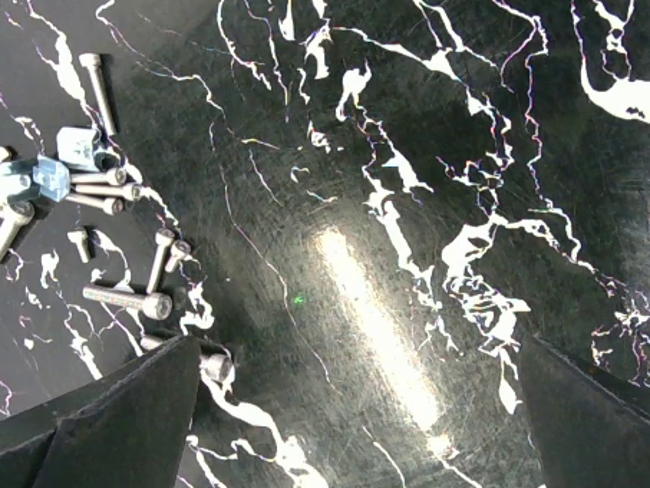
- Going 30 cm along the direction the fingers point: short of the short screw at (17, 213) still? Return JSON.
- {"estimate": false}
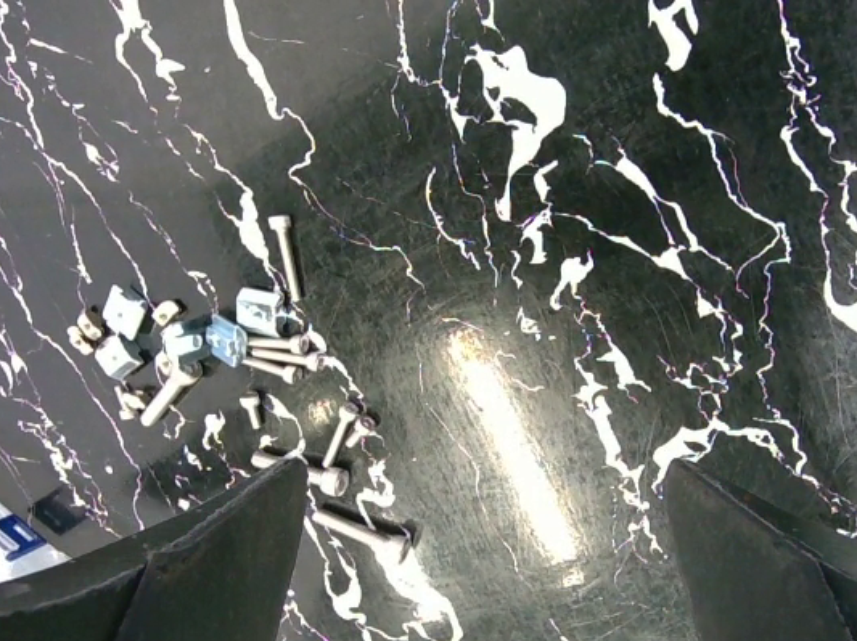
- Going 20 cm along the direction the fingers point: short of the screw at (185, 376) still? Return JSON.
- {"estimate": false}
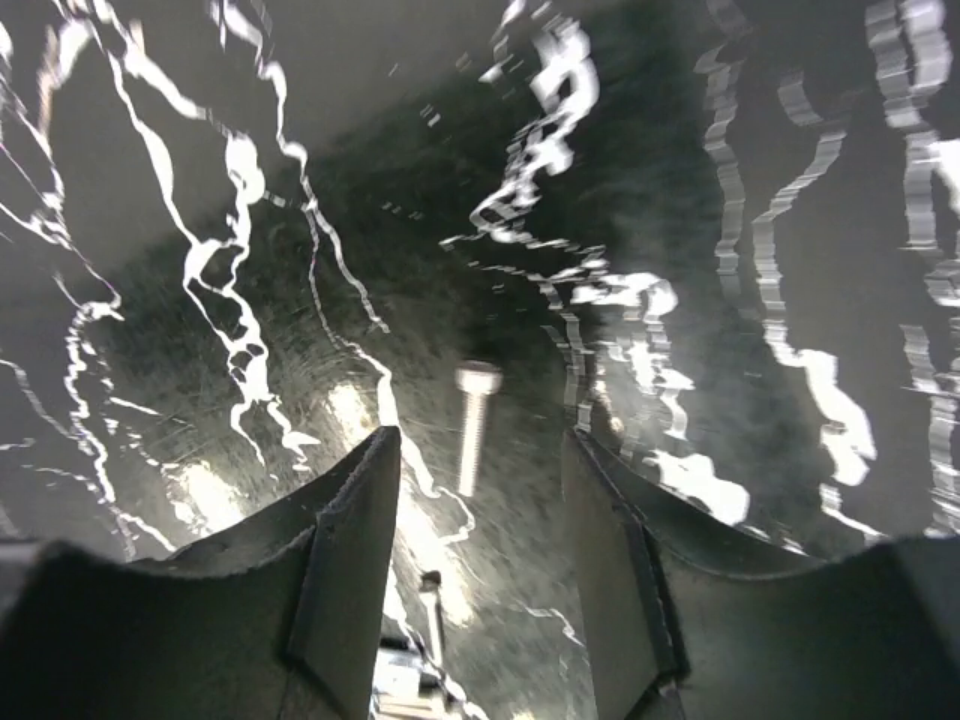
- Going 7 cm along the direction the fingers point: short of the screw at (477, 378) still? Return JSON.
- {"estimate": false}
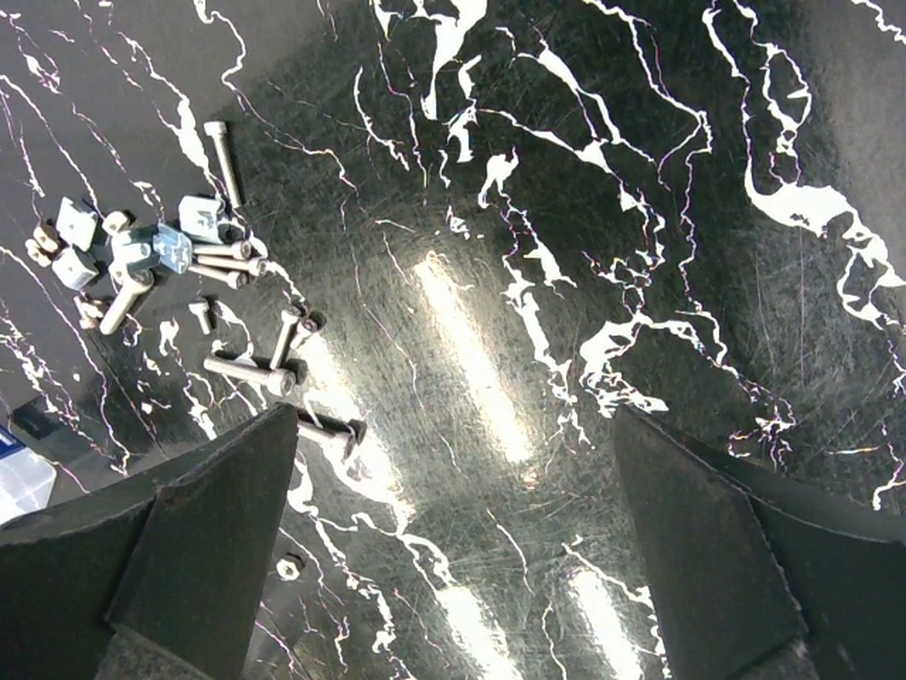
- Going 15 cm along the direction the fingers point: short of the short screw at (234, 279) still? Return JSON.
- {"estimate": false}
